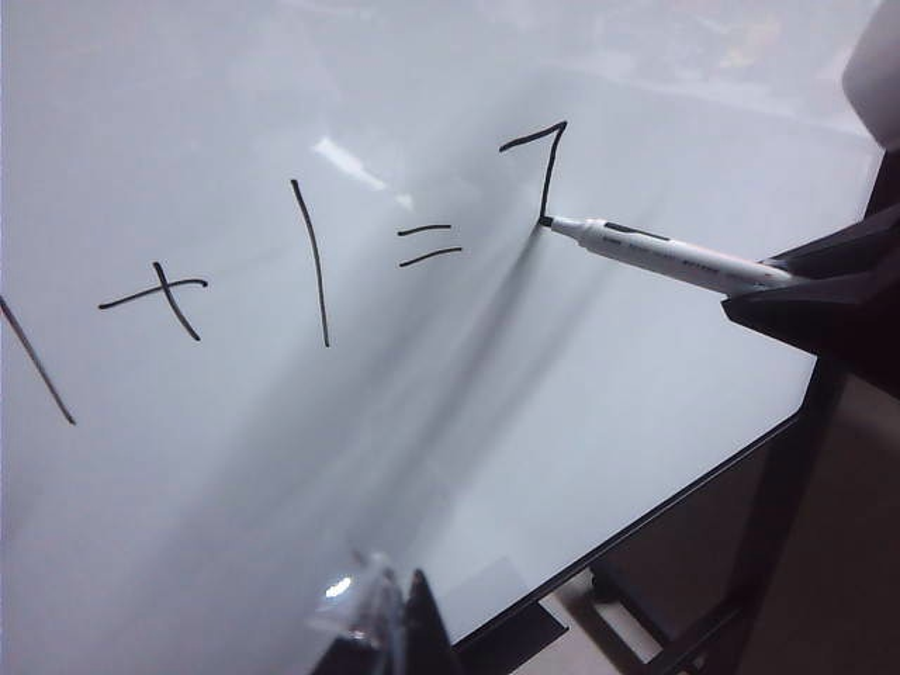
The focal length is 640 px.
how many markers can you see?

just one

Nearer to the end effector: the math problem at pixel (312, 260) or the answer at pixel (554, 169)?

The math problem.

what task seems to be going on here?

a gripper is writing on a whiteboard.

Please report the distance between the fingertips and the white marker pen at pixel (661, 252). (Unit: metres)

0.208 metres.

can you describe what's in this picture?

a black gripper holds a white marker against a whiteboard with "1 + 1 =" and an angular, 7-like stroke written in black, and part of a dark stand shows at the lower right.

